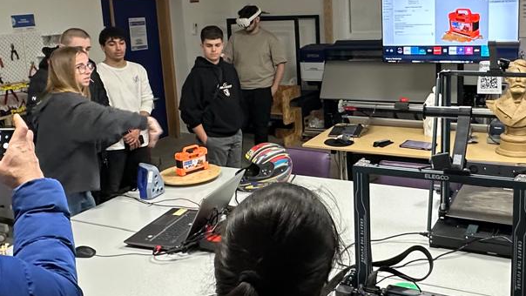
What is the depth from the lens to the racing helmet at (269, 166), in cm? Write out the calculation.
Edges: (241, 170), (292, 170)
Real size parallel to the image plane ≈ 25.6 cm
Apparent size = 292 - 241 = 51 px
Focal length ≈ 520 px
Distance from the camera = focal length * real size / apparent size = 520 * 25.6 / 51 = 261.0 cm
